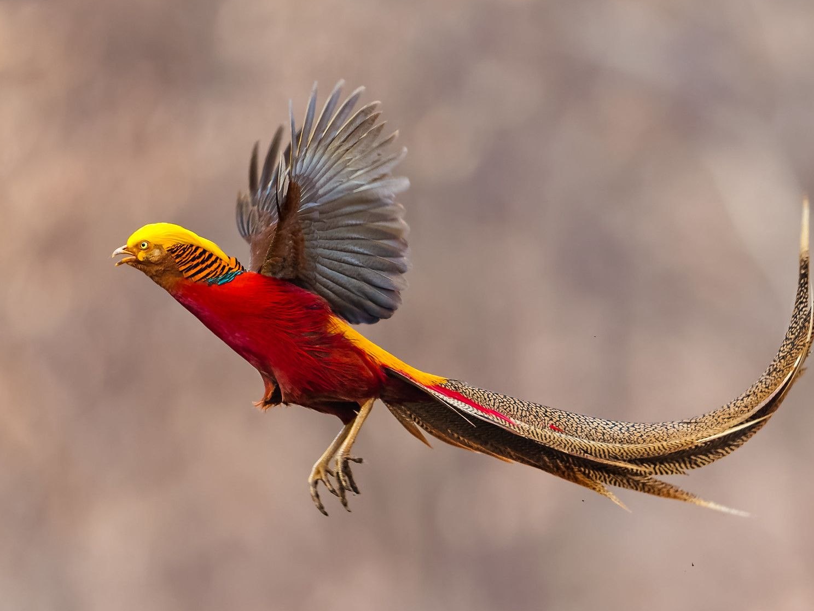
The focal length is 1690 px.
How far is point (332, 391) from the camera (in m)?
1.737
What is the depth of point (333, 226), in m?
1.752
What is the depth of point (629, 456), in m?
1.717
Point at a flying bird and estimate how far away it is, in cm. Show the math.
Location: (360, 278)
Endpoints: (141, 228), (757, 430)
Span in pixels = √((757 − 141)² + (430 − 228)²) = 648 px
Real span ≈ 67.0 cm
Depth = focal length × real span / span in pixels = 1690 × 67.0 / 648 = 174.7 cm
